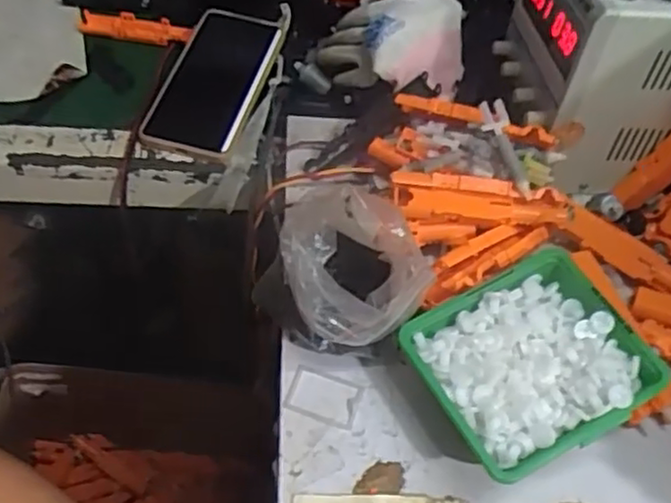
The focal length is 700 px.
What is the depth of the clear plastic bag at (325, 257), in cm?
44.8
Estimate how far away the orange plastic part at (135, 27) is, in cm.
66.8
